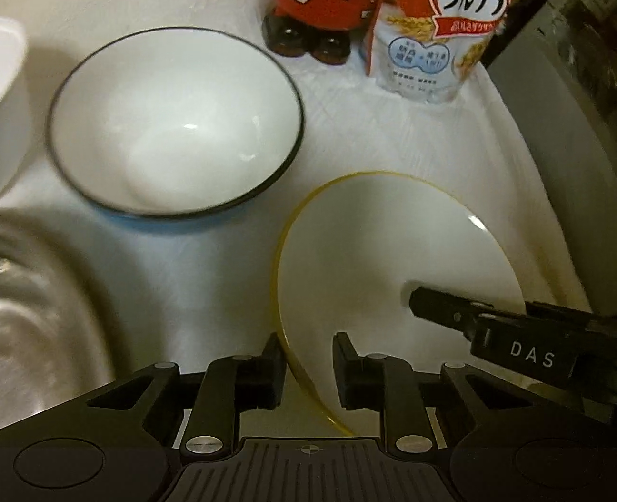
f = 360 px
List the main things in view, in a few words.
White dishes, metal dish, packet, red item, gripper

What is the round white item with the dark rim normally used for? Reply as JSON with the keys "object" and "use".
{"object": "bowl", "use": "holding or serving food"}

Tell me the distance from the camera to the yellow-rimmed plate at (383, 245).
about 202 mm

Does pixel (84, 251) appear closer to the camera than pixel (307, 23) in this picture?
yes

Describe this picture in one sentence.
A black two-fingered gripper reaches over white dishes on a pale surface, with a shiny metal dish at the left and a red item and a small snack packet at the top.

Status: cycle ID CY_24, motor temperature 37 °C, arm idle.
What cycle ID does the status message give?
CY_24

